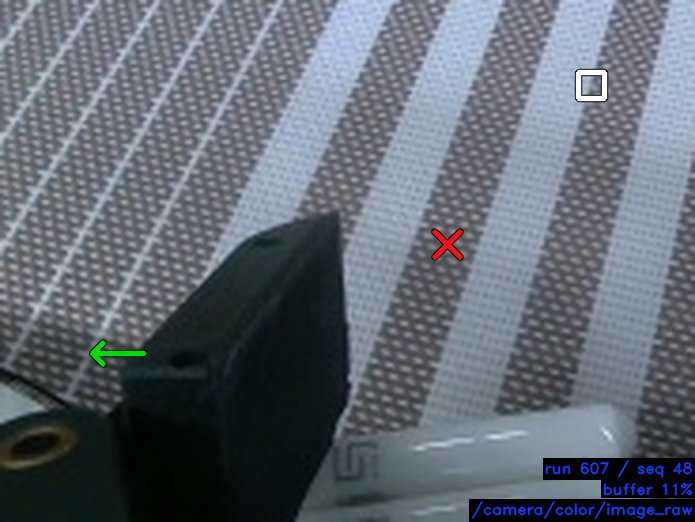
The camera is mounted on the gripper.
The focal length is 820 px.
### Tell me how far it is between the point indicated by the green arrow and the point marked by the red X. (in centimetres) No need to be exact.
~6 cm

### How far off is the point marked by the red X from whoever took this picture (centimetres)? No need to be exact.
~15 cm

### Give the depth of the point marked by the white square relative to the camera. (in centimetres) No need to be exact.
~16 cm

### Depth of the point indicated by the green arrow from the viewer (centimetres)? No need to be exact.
~15 cm

